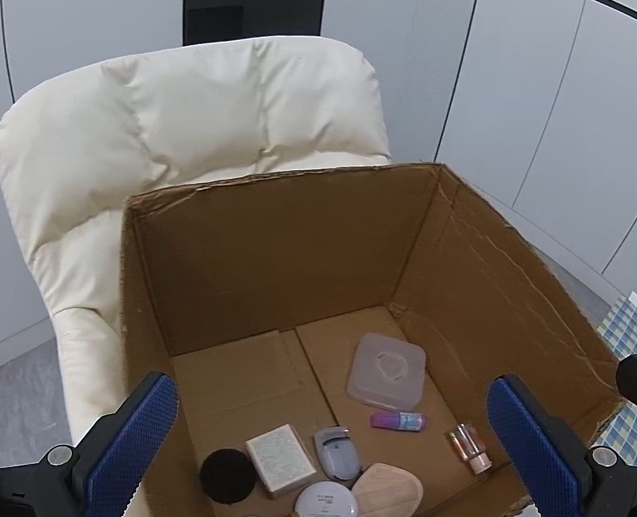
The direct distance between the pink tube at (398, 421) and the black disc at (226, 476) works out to 183 millimetres.
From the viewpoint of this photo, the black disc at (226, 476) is 297 millimetres away.
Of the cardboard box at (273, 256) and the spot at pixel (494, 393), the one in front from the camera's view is the spot at pixel (494, 393).
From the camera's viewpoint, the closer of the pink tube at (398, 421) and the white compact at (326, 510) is the white compact.
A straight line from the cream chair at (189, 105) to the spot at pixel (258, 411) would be 356 millimetres long.
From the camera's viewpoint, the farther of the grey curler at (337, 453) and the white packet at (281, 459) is the grey curler.
